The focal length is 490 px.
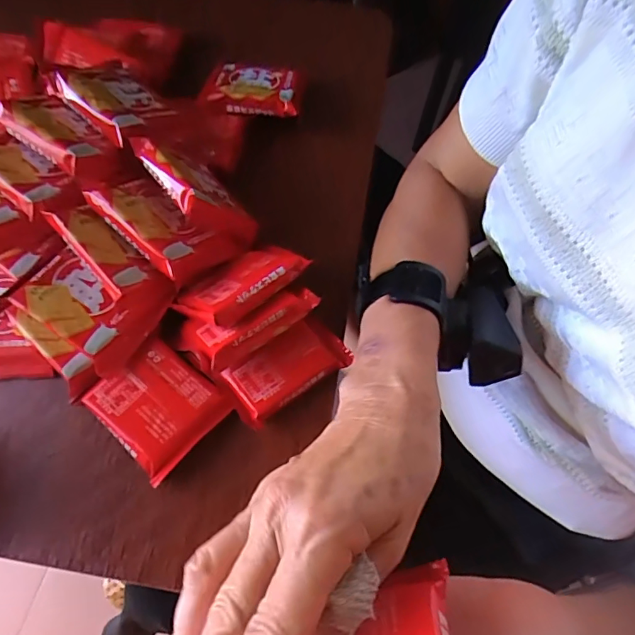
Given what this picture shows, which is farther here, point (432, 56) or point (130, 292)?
point (432, 56)

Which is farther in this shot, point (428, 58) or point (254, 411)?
point (428, 58)

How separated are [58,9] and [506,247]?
59.9 centimetres

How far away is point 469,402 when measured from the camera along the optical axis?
0.369m

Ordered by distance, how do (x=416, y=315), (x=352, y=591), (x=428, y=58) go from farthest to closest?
(x=428, y=58)
(x=416, y=315)
(x=352, y=591)

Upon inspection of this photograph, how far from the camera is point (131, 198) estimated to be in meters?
0.347

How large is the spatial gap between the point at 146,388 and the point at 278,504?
184 millimetres

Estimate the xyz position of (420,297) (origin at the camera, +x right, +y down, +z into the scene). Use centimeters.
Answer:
(5.9, -1.1, 28.3)

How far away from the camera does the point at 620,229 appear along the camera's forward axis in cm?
22.8

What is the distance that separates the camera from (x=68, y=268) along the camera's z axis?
0.343m

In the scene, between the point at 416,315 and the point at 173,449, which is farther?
the point at 173,449

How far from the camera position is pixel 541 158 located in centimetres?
25.1

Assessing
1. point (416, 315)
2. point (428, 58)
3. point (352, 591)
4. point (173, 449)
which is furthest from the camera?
point (428, 58)

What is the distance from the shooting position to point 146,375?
1.117ft

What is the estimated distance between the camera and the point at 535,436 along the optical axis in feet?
1.144

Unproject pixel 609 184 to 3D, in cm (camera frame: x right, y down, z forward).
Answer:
(13.0, -5.8, 22.6)

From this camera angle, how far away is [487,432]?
1.217ft

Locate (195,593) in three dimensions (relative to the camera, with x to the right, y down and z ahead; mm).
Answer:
(-48, 108, 179)

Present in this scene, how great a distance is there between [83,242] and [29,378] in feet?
0.377

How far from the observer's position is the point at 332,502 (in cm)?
18.1

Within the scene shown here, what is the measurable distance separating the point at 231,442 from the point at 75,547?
0.122m

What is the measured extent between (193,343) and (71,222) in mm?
114

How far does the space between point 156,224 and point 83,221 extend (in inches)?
1.89
